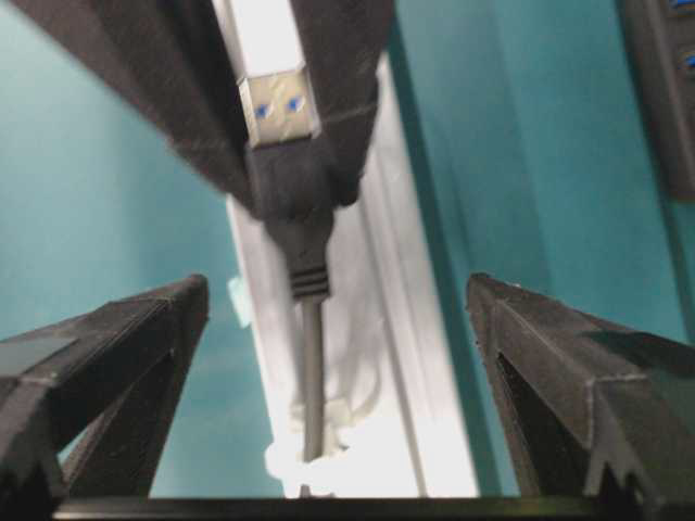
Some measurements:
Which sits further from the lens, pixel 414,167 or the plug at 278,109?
pixel 414,167
